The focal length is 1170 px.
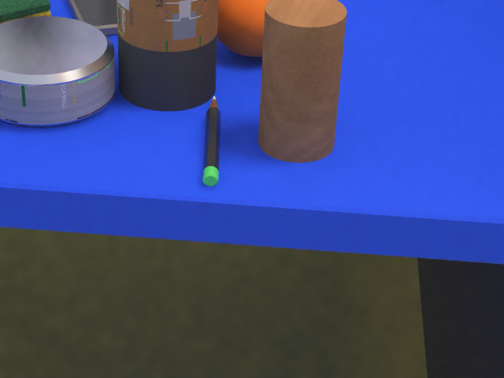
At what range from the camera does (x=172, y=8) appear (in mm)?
663

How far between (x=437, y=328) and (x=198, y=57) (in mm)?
1200

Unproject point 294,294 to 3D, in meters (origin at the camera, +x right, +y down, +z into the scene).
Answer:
(0.075, 0.185, 2.050)

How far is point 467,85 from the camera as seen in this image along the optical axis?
2.442 feet

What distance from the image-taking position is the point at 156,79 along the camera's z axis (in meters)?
0.689

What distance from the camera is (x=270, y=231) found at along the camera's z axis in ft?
2.077

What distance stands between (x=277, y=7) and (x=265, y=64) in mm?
32

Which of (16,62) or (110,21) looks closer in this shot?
(16,62)

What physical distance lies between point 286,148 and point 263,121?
0.066 ft

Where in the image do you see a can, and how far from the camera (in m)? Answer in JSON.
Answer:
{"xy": [53, 72], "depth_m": 0.662}

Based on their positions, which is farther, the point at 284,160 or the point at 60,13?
the point at 60,13

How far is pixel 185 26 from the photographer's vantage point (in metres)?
0.672

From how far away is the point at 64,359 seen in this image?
6.183 ft

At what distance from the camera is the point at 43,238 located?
7.072 ft

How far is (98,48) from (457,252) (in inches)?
9.48

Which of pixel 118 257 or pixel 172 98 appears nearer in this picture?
pixel 172 98

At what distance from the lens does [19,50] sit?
0.683 metres

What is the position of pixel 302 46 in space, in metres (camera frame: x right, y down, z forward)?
(0.027, -0.076, 0.618)
